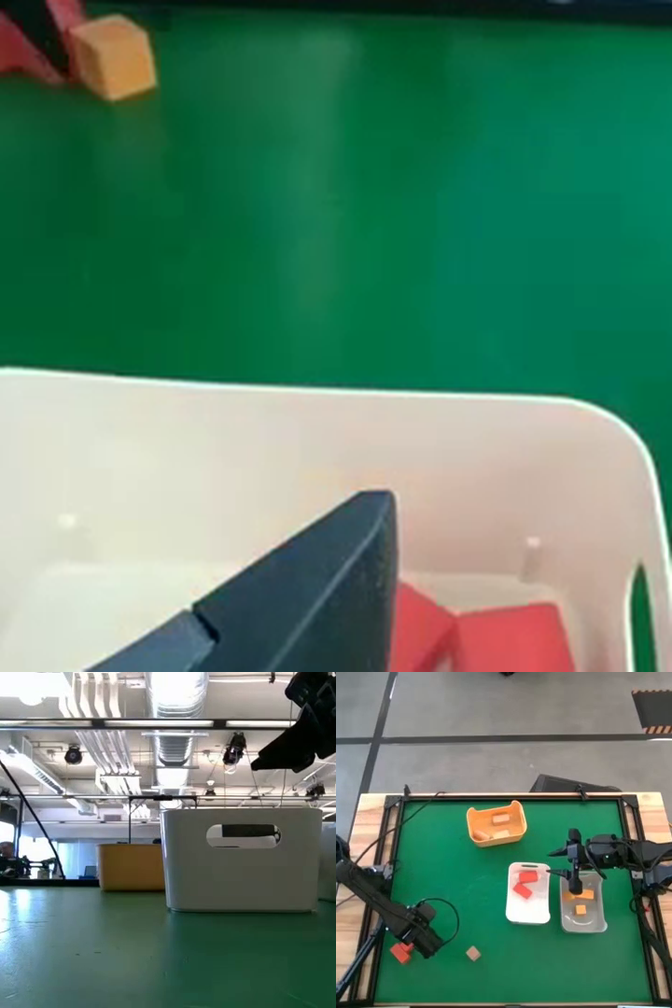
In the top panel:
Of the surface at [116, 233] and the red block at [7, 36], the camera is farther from the red block at [7, 36].
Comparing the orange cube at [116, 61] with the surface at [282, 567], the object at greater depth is the orange cube at [116, 61].
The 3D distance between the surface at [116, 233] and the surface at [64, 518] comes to 7 inches.
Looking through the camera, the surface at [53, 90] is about 21 inches away.
